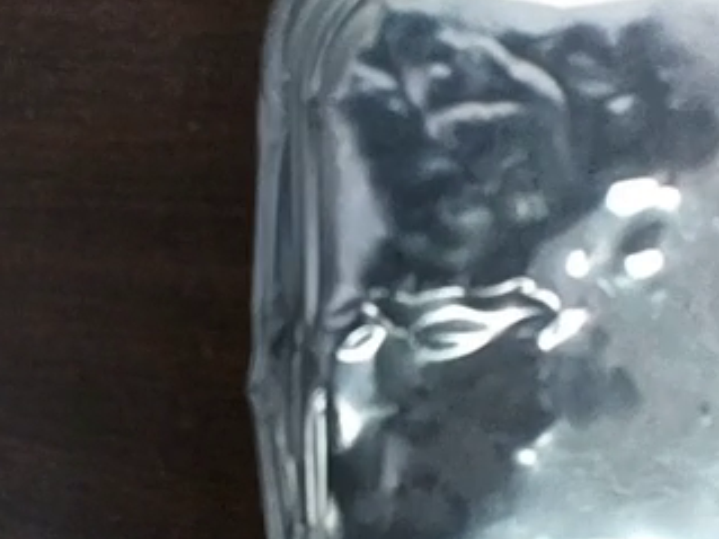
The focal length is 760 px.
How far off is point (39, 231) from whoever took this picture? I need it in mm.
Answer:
Approx. 81 mm.
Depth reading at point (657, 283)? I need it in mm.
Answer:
Approx. 84 mm.
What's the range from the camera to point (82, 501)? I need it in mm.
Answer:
Approx. 83 mm.
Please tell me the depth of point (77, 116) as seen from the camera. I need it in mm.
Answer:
Approx. 80 mm.
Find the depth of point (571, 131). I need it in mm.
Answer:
Approx. 83 mm.
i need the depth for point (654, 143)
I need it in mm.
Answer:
Approx. 83 mm.
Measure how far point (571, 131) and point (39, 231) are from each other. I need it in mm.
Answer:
Approx. 61 mm.
